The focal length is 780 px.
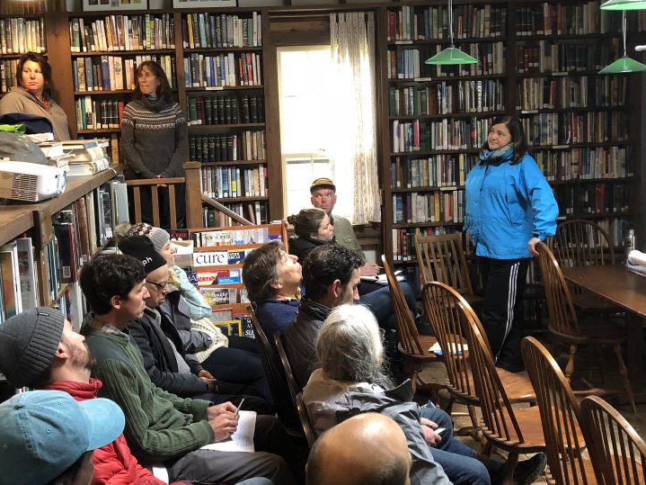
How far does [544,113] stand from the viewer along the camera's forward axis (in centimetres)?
639

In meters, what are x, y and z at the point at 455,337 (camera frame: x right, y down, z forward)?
(0.58, 0.42, 3.48)

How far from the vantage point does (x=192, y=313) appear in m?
3.78

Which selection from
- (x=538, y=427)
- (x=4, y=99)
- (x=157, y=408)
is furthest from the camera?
(x=4, y=99)

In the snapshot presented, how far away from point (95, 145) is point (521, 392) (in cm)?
219

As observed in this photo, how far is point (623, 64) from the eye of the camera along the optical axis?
489cm

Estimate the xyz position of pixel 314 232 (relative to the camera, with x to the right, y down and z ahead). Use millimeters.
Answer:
(-48, -58, 4531)

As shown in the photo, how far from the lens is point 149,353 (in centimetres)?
280

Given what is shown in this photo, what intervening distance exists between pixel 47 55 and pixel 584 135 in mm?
4338

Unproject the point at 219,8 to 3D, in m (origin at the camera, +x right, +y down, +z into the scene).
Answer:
(-0.80, -1.82, 5.95)

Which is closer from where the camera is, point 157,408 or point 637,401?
point 157,408

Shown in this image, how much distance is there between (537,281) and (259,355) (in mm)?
3528

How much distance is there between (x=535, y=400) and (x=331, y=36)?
372 cm

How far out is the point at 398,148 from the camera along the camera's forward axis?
6304 millimetres

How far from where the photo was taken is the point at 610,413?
1.99 meters

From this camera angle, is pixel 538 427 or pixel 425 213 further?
pixel 425 213

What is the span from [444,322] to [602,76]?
383 centimetres

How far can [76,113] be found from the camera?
5991 millimetres

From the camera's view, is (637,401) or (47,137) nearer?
(47,137)

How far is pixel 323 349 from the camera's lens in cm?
223

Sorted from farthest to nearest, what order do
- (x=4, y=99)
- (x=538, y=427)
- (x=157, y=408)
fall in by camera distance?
(x=4, y=99) → (x=538, y=427) → (x=157, y=408)

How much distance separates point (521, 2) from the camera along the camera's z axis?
20.3 feet

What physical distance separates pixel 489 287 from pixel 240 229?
5.49 ft
